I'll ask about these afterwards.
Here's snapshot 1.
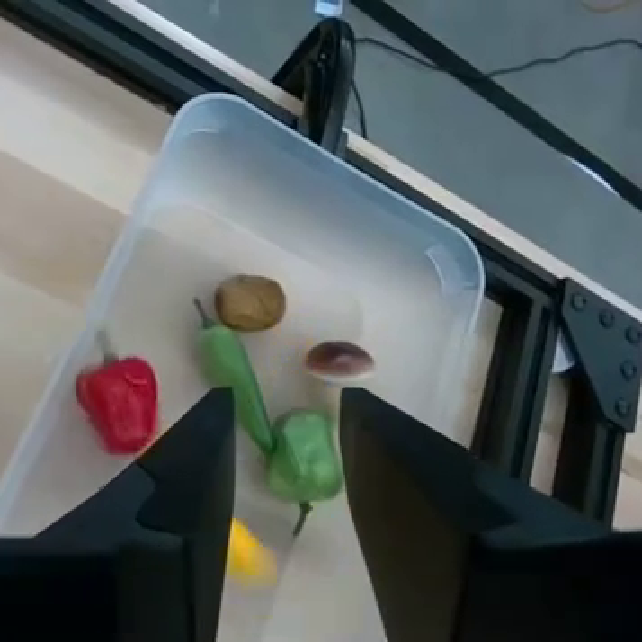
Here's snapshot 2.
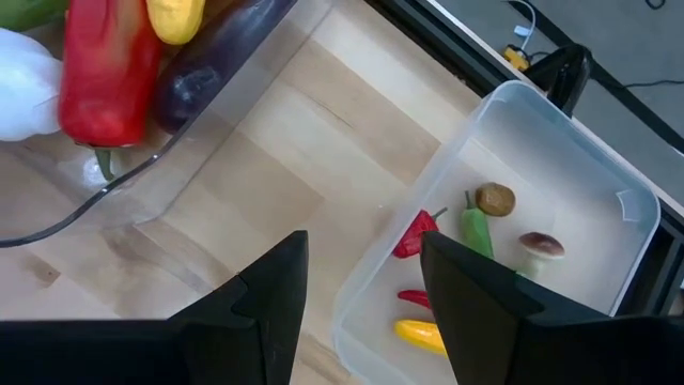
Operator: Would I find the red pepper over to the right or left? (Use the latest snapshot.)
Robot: left
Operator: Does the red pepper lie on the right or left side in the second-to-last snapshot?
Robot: left
